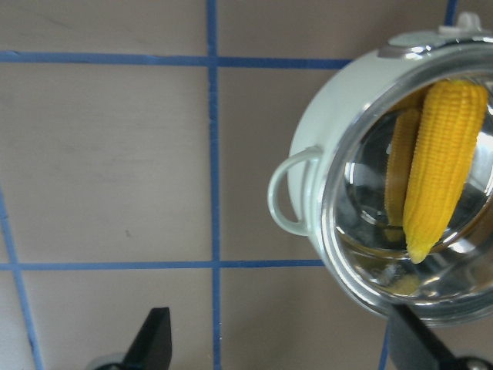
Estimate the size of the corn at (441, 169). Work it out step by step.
Physical size ≈ 16.9 cm
Edge pixels: (424, 258), (459, 81)
Apparent size = √((459 - 424)² + (258 - 81)²) = 180 px
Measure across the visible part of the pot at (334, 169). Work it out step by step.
Physical size ≈ 23.1 cm
Edge pixels: (380, 49), (380, 314)
Apparent size = 314 - 49 = 265 px
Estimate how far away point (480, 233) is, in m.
0.360
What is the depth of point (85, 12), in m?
0.330
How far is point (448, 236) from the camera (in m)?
0.369
